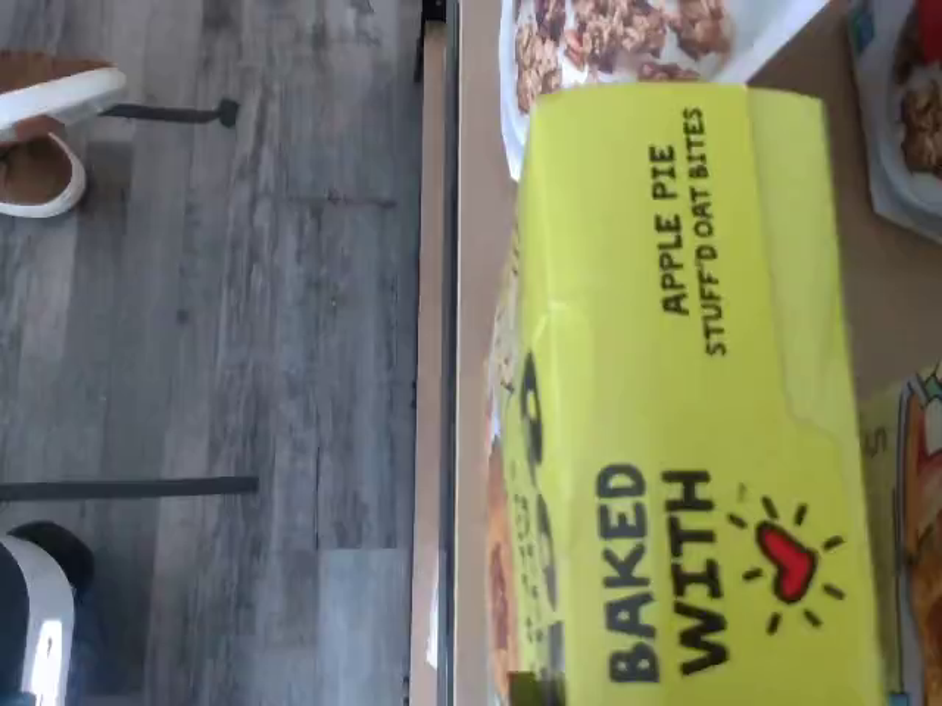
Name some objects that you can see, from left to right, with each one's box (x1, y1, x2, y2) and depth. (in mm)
- brown shoe: [0, 134, 87, 218]; 1020 mm
- brown shoe: [0, 51, 127, 143]; 913 mm

